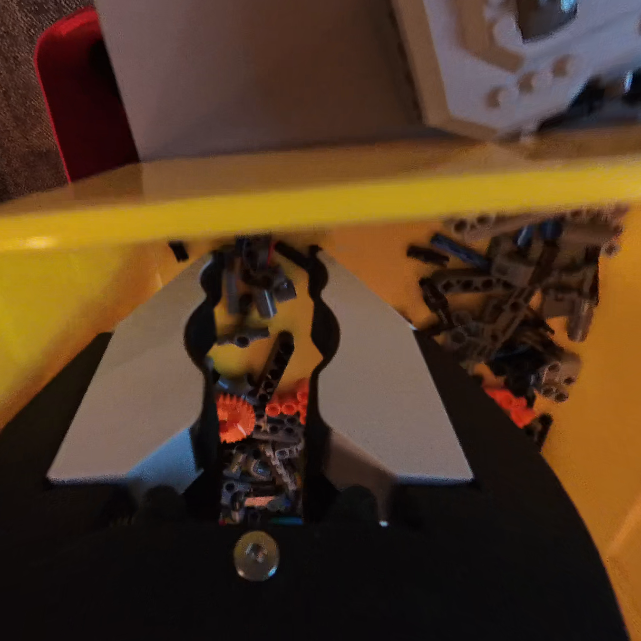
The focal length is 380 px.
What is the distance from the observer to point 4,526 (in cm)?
5.4

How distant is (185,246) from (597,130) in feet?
0.478

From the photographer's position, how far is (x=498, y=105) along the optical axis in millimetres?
106

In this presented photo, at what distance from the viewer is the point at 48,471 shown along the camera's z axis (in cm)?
6.1

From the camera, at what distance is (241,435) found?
0.187 m

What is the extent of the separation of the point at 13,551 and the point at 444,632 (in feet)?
0.188

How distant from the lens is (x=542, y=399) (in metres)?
0.218

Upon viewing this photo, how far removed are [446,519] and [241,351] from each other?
0.128m

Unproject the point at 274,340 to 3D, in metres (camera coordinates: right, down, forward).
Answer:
(-0.023, 0.008, 0.176)

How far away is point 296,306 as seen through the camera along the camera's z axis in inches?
6.55

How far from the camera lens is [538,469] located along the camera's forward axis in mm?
72

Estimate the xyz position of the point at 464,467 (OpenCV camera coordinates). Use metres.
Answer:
(0.023, 0.024, 0.071)

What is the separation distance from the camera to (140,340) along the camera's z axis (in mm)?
87

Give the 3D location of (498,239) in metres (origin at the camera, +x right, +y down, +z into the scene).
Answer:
(0.067, -0.033, 0.157)

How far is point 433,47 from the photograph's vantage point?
96 millimetres

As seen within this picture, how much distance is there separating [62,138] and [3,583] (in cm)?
60.5

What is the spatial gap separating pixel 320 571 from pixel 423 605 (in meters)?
0.012

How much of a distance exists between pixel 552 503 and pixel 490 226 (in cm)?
10.7
